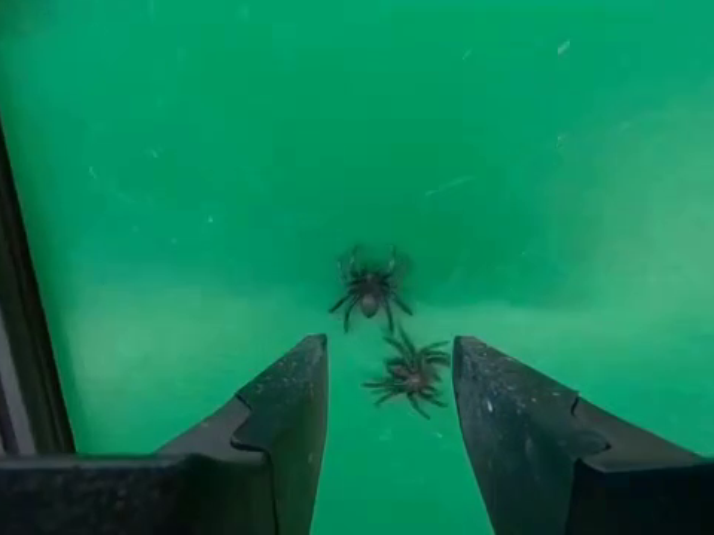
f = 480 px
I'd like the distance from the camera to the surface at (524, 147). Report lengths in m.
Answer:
0.166
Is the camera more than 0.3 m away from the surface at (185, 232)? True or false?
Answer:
False
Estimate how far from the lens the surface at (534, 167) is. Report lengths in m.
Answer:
0.167
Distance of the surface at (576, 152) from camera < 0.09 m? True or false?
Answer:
False
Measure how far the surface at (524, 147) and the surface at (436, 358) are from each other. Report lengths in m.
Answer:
0.081
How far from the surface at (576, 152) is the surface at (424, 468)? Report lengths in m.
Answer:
0.130
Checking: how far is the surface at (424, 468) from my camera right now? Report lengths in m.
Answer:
0.189
